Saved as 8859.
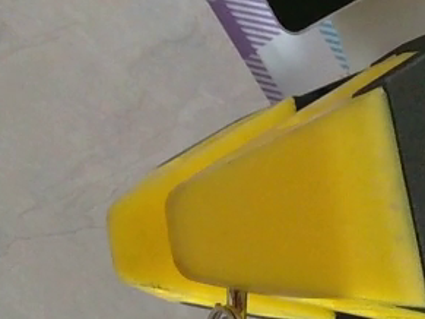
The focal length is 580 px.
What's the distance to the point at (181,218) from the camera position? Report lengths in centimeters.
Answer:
Looks like 9.1 centimeters.
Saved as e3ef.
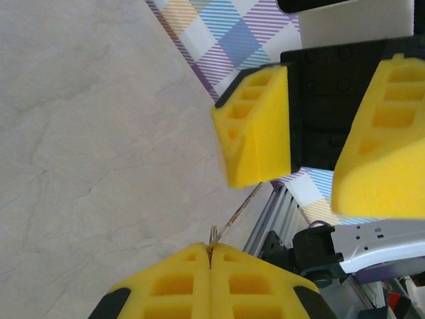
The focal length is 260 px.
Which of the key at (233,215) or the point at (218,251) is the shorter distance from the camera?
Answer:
the point at (218,251)
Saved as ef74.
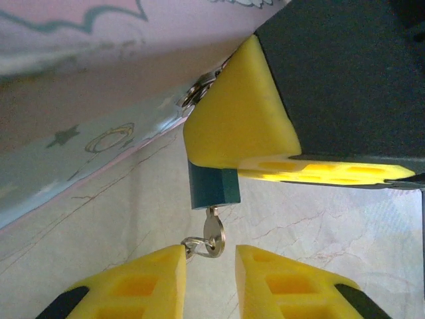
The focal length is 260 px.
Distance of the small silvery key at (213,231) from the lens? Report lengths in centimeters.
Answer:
8.4 centimeters.
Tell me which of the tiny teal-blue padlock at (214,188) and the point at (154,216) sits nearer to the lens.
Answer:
Pretty sure it's the tiny teal-blue padlock at (214,188).
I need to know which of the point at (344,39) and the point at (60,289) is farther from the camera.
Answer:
The point at (60,289) is the more distant one.
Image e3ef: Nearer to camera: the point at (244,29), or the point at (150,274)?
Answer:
It looks like the point at (150,274) is nearer.
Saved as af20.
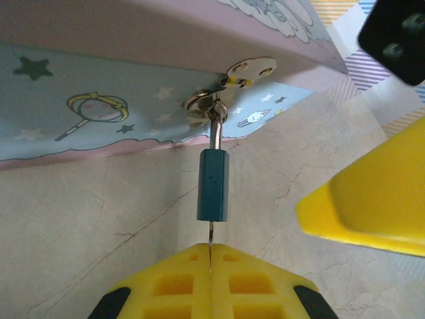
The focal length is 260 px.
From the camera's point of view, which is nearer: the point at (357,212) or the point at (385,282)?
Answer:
The point at (357,212), it seems.
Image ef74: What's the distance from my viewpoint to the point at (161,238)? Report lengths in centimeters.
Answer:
Depth: 11.9 centimeters.
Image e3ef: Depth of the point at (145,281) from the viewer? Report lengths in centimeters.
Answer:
Approximately 6.7 centimeters.
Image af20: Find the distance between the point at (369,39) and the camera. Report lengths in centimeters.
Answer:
I'd estimate 14.5 centimeters.
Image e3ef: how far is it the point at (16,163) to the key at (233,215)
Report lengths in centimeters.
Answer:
Around 34.9 centimeters.
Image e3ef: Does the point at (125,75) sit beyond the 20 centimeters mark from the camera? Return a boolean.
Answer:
true
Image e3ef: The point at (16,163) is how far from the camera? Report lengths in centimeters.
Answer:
Depth: 27.8 centimeters.
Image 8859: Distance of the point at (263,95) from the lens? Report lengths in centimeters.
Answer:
It's roughly 68.6 centimeters from the lens.
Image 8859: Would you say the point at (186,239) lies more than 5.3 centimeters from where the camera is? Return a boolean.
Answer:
true
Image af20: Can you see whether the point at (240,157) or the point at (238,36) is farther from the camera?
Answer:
The point at (240,157) lies farther out.
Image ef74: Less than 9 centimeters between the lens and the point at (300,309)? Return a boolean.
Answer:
true
